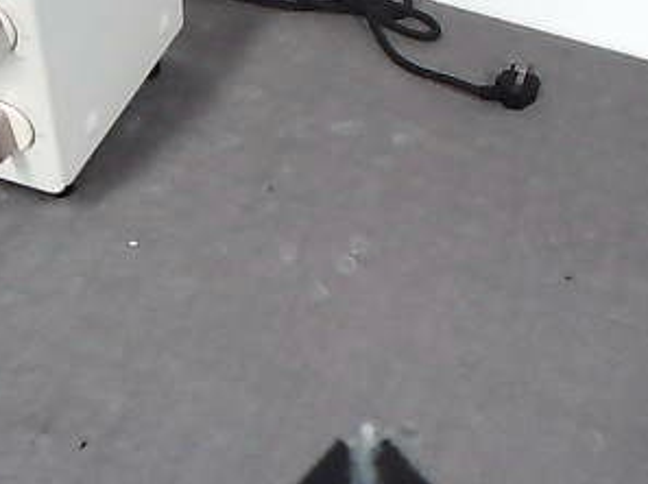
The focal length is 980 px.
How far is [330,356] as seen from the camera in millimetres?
626

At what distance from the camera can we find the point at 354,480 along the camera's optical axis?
4.45 inches

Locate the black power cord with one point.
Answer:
[372,14]

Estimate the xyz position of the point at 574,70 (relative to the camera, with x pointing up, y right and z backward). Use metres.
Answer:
(0.150, 0.219, -0.856)

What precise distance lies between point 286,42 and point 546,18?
0.238 m

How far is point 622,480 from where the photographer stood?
0.586m

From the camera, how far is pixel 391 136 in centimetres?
77.1

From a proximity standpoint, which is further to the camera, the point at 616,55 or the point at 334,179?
the point at 616,55

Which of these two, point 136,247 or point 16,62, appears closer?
point 16,62

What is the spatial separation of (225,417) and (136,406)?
0.053 m

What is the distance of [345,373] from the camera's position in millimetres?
618

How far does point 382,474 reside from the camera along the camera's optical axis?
11.5cm

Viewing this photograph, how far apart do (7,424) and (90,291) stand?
0.105 m

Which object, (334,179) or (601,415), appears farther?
(334,179)

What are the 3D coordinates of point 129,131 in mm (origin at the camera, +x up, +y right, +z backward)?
(81, -143, -739)

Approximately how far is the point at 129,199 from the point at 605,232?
13.69 inches

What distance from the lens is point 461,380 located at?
2.050 feet

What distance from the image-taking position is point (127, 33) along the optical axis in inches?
27.05
